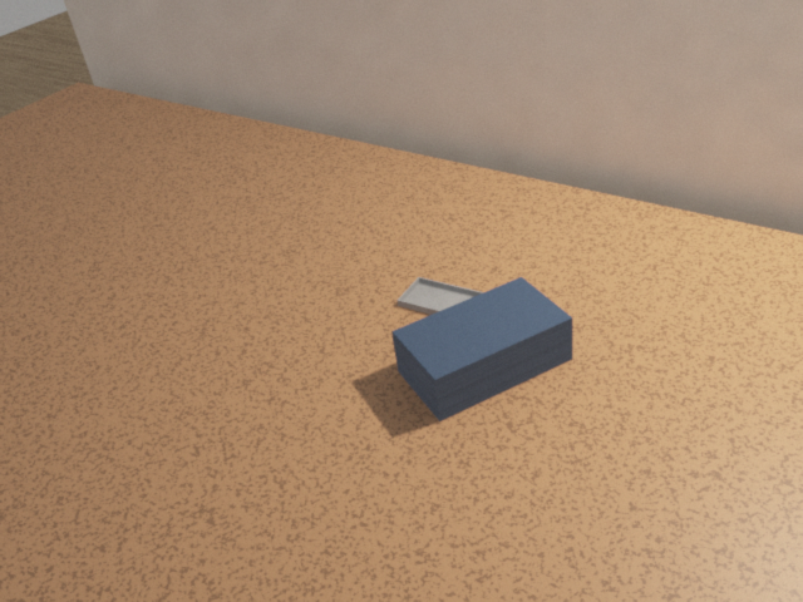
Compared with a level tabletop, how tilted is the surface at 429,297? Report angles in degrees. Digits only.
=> 0
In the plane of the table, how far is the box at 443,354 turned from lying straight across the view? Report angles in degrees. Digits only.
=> 28
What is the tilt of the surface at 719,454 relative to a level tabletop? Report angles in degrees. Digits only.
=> 0
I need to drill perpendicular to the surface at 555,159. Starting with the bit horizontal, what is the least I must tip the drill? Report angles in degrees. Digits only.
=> 0
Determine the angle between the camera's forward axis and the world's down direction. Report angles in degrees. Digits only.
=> 54
